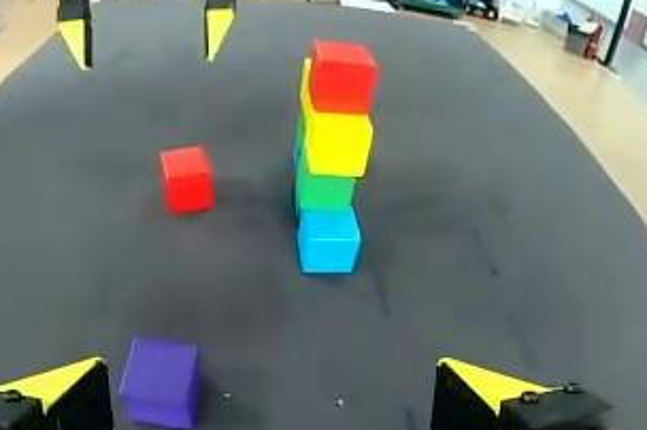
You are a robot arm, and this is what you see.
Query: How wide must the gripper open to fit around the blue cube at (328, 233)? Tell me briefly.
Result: The real width of the blue cube at (328, 233) is roughly 35 millimeters.
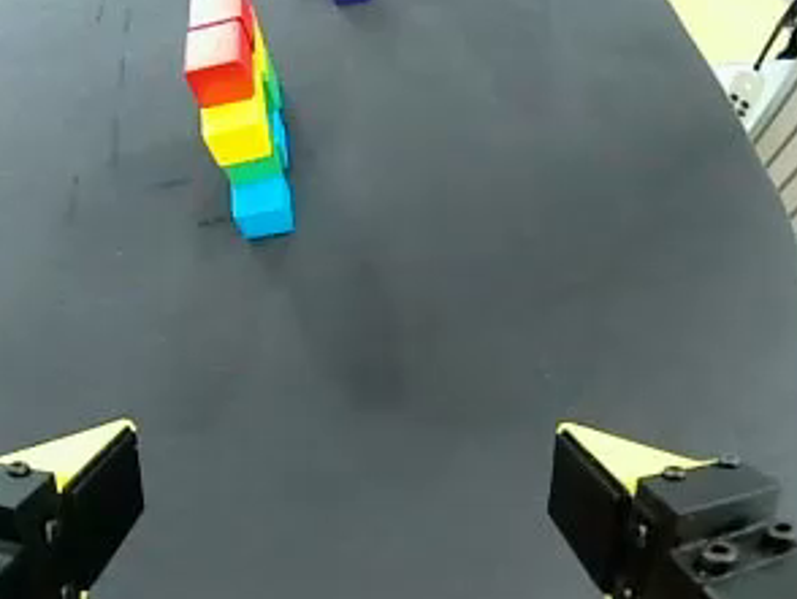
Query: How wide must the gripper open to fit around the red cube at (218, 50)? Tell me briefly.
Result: The real width of the red cube at (218, 50) is roughly 35 millimeters.
